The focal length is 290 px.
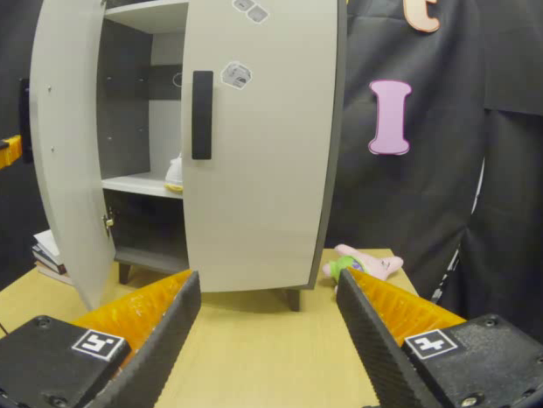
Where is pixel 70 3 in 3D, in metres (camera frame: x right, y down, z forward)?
(-0.296, -0.315, 0.216)

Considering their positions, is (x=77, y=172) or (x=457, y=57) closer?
(x=77, y=172)

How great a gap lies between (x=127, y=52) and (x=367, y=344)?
77.2 cm

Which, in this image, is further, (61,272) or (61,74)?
(61,272)

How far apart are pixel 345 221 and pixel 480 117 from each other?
746 millimetres

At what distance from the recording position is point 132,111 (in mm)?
647

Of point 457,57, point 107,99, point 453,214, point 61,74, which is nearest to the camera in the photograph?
point 61,74

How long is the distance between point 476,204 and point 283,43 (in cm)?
109.2

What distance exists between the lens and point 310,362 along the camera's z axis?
485mm

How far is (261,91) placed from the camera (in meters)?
0.412

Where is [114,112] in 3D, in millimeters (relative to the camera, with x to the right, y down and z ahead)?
(-377, -235, 556)

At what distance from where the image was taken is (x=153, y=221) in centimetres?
80.1

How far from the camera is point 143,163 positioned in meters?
0.768

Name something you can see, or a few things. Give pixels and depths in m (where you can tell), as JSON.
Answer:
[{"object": "wooden tabletop", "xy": [261, 362], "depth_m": 0.484}, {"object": "white shoe", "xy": [174, 171]}]

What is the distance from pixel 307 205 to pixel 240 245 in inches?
5.93

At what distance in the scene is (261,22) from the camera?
0.358 meters

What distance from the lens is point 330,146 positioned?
468 mm

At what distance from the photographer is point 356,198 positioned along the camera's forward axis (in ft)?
3.429
